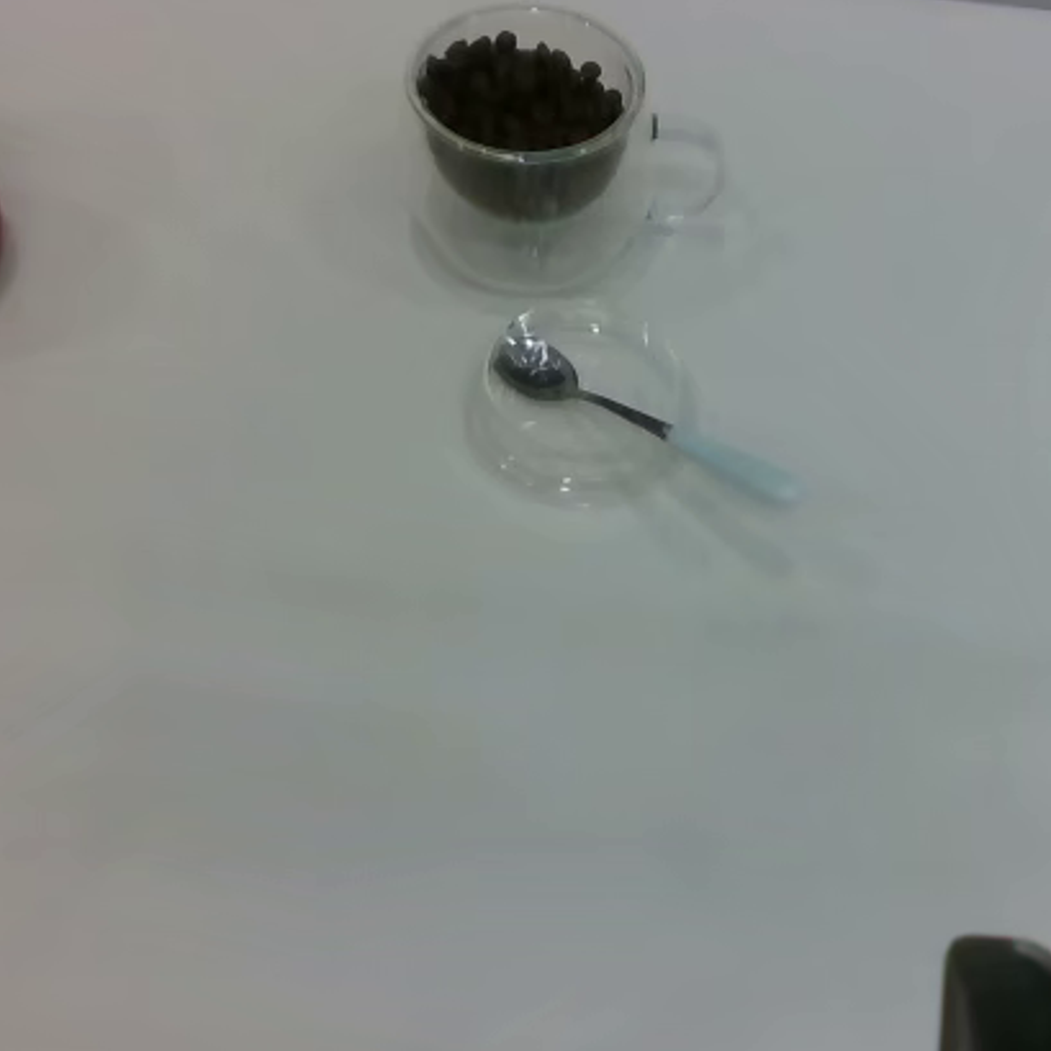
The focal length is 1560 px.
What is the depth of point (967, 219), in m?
0.655
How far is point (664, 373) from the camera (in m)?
0.602
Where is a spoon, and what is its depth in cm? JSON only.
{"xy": [530, 363], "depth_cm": 59.5}
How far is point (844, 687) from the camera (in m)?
0.534
